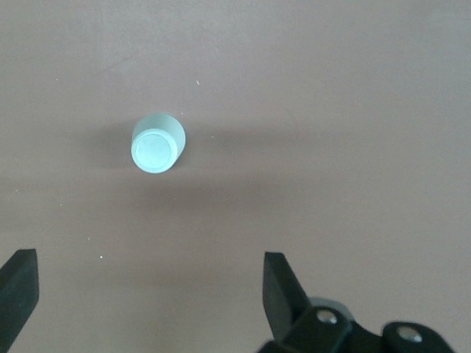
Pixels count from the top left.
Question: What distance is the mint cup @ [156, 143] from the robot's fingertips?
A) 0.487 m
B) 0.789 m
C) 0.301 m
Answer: C

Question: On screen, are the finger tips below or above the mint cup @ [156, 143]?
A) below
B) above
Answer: A

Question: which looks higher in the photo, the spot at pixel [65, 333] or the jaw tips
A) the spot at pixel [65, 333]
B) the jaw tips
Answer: B

